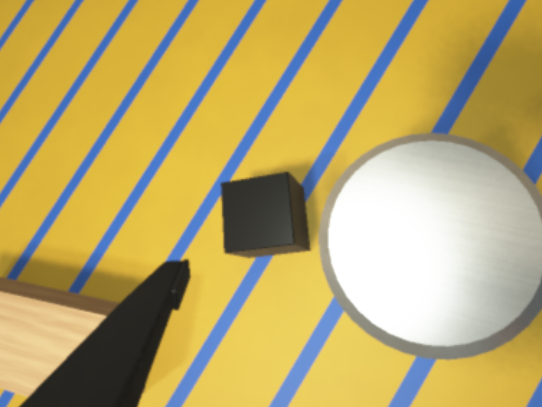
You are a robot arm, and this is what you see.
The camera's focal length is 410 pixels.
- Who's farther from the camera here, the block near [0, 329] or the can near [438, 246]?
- the block
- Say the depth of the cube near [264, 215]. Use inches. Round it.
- The camera is 9 inches from the cube near [264, 215].
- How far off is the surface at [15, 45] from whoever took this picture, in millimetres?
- Approximately 365 millimetres.
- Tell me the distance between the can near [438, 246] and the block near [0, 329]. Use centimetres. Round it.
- 25 centimetres
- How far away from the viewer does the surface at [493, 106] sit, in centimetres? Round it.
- I'd estimate 23 centimetres.
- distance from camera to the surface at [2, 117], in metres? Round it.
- The depth is 0.35 metres.
